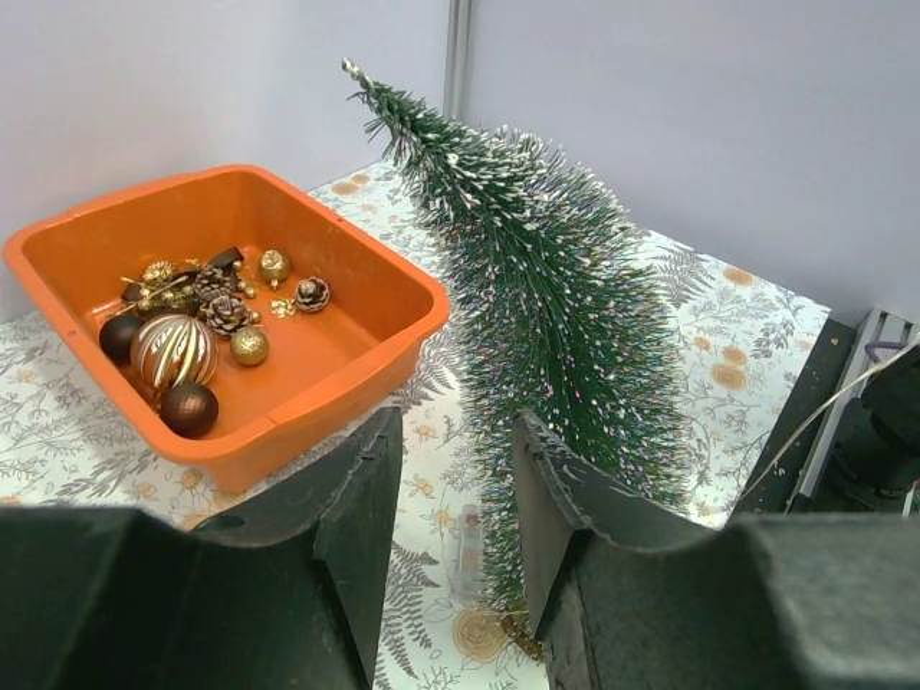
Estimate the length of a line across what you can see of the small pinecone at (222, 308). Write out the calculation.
Actual size ≈ 4.2 cm
Edges: (215, 297), (236, 330)
Apparent size = √((236 − 215)² + (330 − 297)²) = 39 px
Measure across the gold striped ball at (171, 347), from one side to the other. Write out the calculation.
Actual size ≈ 6.3 cm
Edges: (162, 317), (183, 381)
Apparent size = √((183 − 162)² + (381 − 317)²) = 67 px
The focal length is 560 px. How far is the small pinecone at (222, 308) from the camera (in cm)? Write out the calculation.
Depth = focal length × actual size ÷ apparent size = 560 × 4.2 ÷ 39 = 60.3 cm
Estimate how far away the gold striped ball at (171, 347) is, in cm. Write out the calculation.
Depth = focal length × actual size ÷ apparent size = 560 × 6.3 ÷ 67 = 52.7 cm
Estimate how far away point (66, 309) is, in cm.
47.6
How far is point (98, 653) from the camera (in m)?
0.032
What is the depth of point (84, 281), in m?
0.597
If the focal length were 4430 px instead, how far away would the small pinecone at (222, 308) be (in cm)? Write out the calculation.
Depth = focal length × actual size ÷ apparent size = 4430 × 4.2 ÷ 39 = 477.1 cm
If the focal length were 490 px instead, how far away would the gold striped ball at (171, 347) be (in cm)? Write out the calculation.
Depth = focal length × actual size ÷ apparent size = 490 × 6.3 ÷ 67 = 46.1 cm
